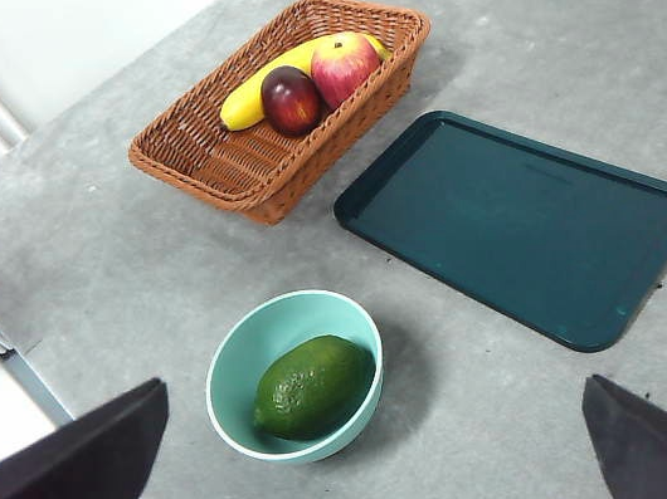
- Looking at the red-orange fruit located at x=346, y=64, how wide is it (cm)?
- 7.0cm.
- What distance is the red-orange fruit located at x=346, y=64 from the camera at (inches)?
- 21.6in.
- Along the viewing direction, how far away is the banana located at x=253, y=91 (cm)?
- 59.2cm.
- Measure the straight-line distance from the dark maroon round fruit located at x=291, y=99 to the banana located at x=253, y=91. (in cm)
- 6.0cm.
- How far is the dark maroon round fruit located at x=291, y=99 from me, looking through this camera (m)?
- 0.556m.
